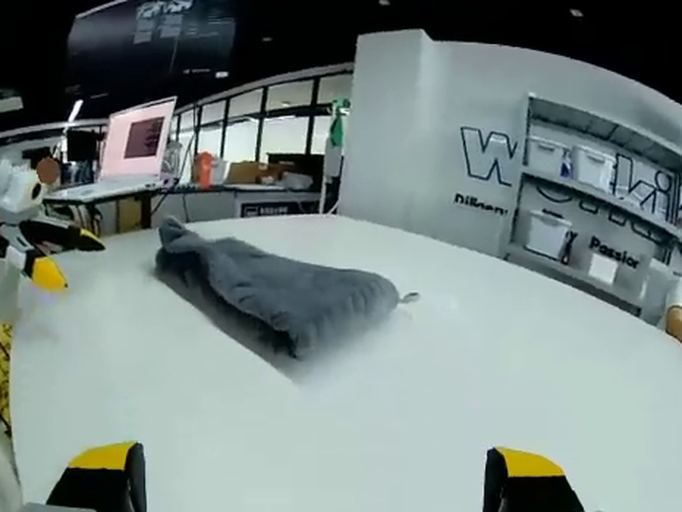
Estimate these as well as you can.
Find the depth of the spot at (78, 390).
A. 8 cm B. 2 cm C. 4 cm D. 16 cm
D
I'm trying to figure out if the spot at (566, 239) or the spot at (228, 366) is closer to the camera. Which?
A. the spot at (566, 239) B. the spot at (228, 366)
B
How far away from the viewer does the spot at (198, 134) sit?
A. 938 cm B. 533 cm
B
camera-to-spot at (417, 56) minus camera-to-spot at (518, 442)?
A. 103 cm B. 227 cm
B
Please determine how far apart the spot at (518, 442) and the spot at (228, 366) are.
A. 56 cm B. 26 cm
B
